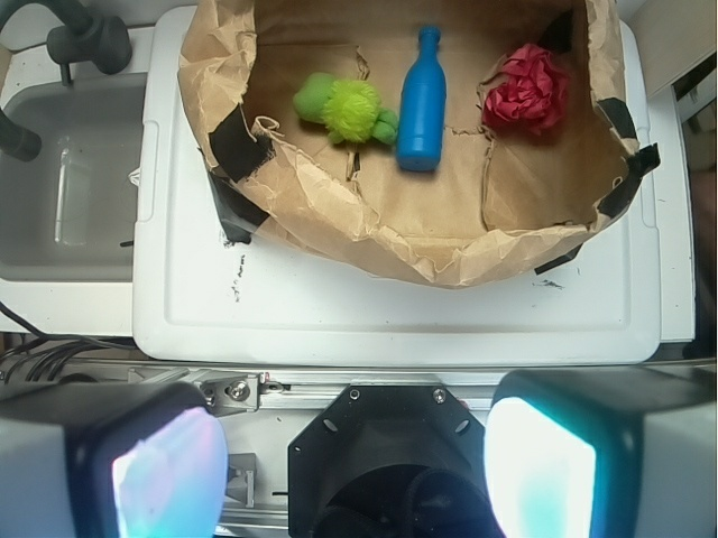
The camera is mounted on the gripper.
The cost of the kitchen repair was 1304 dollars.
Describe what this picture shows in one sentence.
A brown paper container patched with black tape sits on a white surface beside a grey sink, holding a fuzzy green object, a blue bottle and a crumpled red item, with parts of a gripper in the foreground.
Where along the depth axis is the blue bottle seen at (421, 100), counting from the camera? In cm, please. Reply in plain English.
Looking through the camera, the blue bottle seen at (421, 100) is about 26.1 centimetres away.
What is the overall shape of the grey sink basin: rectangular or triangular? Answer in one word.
Rectangular
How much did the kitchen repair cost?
The kitchen repair cost 1304 dollars.
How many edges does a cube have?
A cube has 12 edges.
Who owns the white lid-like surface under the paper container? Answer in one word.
Unknown
